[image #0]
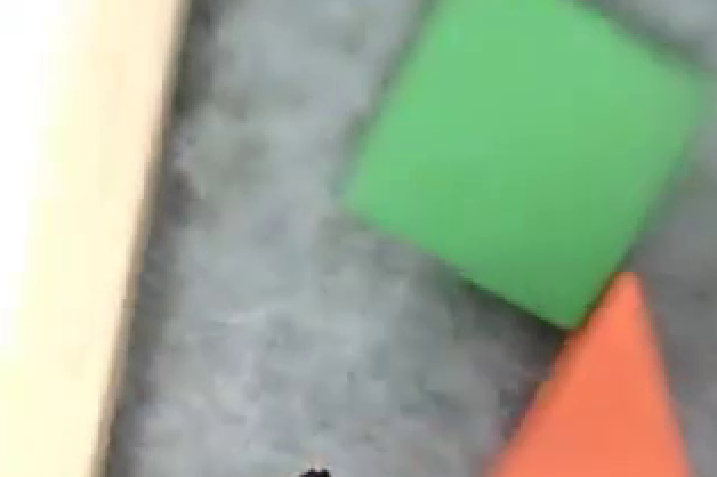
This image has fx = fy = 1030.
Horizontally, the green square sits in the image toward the right.
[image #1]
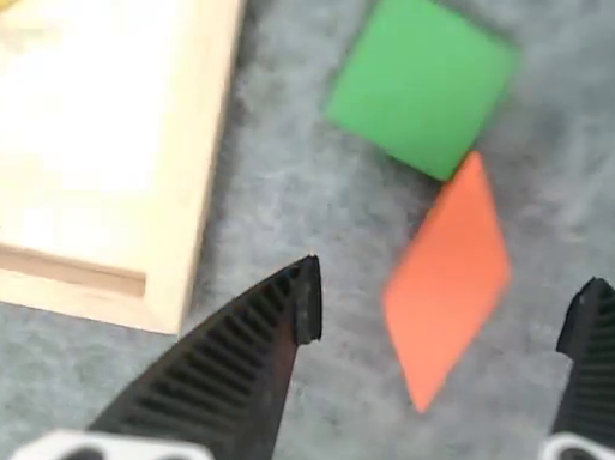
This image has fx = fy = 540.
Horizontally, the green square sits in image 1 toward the right.
